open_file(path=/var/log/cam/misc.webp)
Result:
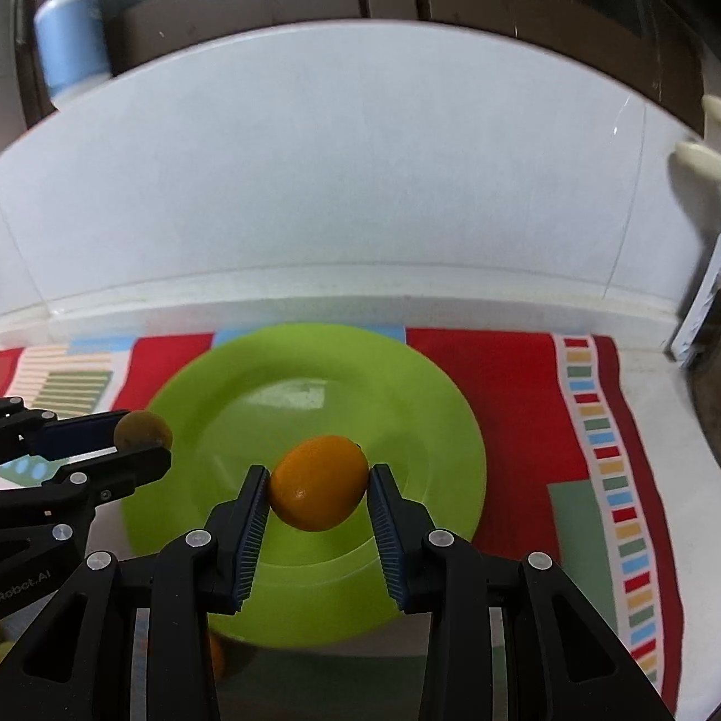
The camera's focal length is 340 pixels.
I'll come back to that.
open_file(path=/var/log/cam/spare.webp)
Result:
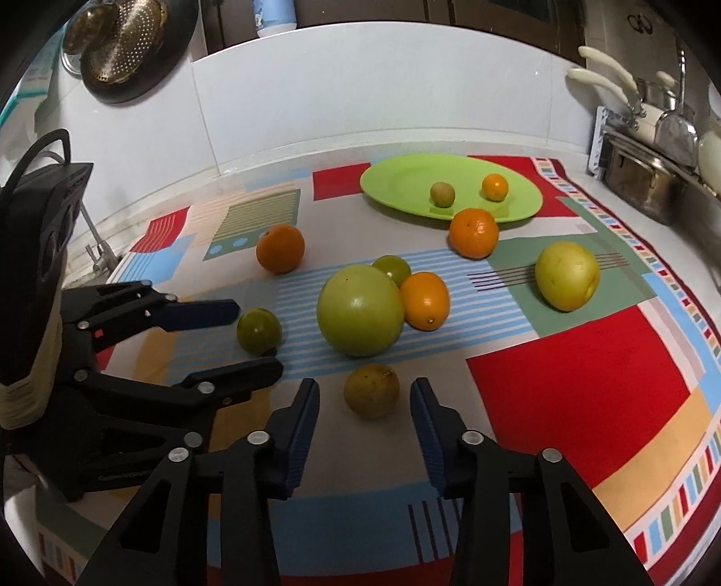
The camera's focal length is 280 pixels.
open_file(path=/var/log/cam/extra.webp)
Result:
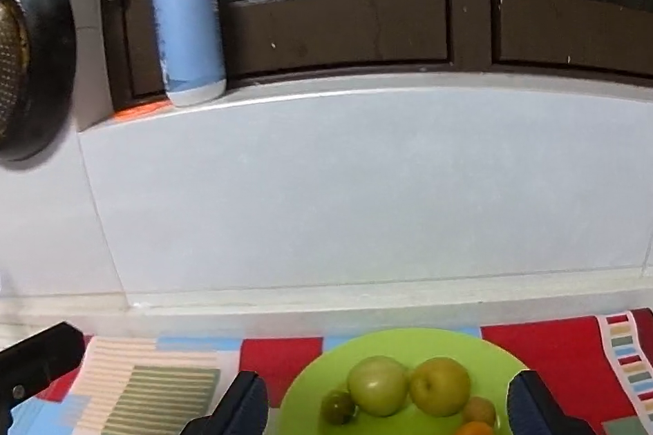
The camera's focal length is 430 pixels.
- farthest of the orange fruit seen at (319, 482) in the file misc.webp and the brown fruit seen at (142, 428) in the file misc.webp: brown fruit
